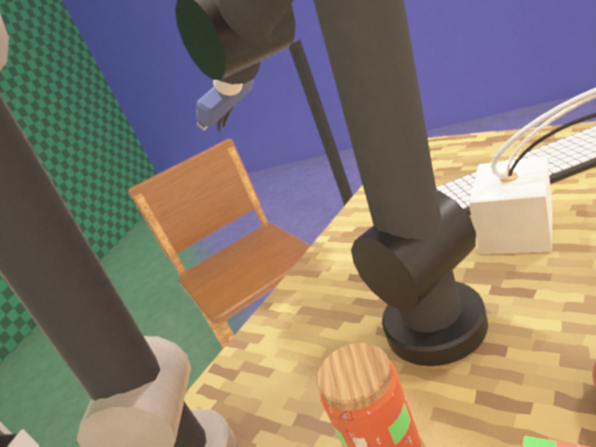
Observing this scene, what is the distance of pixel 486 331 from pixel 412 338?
0.100 m

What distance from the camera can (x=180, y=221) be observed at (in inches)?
71.33

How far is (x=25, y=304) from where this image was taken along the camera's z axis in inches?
17.57

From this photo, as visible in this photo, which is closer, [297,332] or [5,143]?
[5,143]

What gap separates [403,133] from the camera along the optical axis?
1.541 ft

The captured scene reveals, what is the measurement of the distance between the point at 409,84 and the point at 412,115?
3.2 centimetres

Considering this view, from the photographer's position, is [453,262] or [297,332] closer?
[453,262]

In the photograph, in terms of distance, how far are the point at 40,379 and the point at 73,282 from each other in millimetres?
2414

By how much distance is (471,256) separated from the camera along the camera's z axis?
0.760 meters

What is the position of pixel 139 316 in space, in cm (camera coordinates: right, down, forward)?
(-86.8, 50.9, 266.0)

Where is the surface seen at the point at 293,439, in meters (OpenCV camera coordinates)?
(-0.005, 0.267, 0.587)

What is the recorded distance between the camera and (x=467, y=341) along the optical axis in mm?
581

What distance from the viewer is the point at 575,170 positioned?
33.30 inches

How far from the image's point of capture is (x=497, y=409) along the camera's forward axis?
1.700 ft

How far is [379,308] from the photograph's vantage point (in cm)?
73.4

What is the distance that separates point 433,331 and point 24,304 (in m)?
0.457
